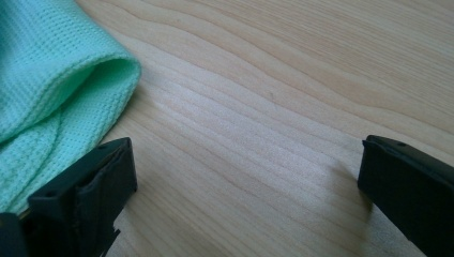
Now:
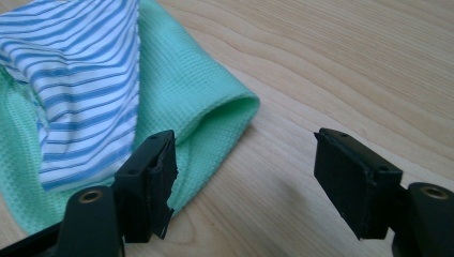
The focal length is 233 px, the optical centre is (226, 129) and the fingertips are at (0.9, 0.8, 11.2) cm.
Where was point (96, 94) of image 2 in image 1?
out of view
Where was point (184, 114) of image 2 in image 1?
[36, 82]
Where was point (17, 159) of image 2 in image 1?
out of view
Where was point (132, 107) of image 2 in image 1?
out of view
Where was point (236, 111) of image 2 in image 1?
[113, 79]
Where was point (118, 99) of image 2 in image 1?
out of view
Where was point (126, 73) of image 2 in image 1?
out of view
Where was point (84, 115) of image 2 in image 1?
out of view
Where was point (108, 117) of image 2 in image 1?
out of view
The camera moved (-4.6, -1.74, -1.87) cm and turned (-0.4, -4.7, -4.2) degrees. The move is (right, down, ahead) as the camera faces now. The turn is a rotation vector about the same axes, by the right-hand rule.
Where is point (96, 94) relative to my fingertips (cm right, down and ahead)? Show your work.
Match in image 1: out of view, so can't triangulate
Depth by eye ≈ 13.1 cm
Right of the camera = (x − centre x) × depth / focal length = (96 − 226) × 13.1 / 233 = -7.3 cm
Down from the camera = (y − centre y) × depth / focal length = (94 − 129) × 13.1 / 233 = -2.0 cm
From the fingertips = (right, down, depth) − fingertips = (-7.3, -2.0, 13.1) − (0.9, 0.8, 11.2) = (-8.2, -2.8, 1.9) cm
If I closed now, would that point be between the fingertips? no
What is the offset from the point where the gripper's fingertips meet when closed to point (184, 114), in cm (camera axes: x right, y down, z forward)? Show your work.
Match in image 1: (36, 82)
Lens distortion: small
Without the rotation = (36, 82) rotated by (0.4, 4.7, 4.2) degrees = (69, 71)
Shift in x = 69 − 184 = -115 px
Pixels from centre = 69 − 226 = -157 px
Depth = (focal length × move right − pixels from centre × move ahead) / shift = (233 × (-4.6) − (-157) × (-1.87)) / (-115) = (-1071.8 − 293.59) / (-115) = -1365.39 / (-115) = 11.9 cm
Right of the camera = (x − centre x) × depth / focal length = (184 − 226) × 11.9 / 233 = -2.1 cm
Down from the camera = (y − centre y) × depth / focal length = (114 − 129) × 11.9 / 233 = -0.8 cm
From the fingertips = (right, down, depth) − fingertips = (-2.1, -0.8, 11.9) − (0.9, 0.8, 11.2) = (-3.0, -1.6, 0.7) cm
If I closed now, would that point be between the fingertips? maybe
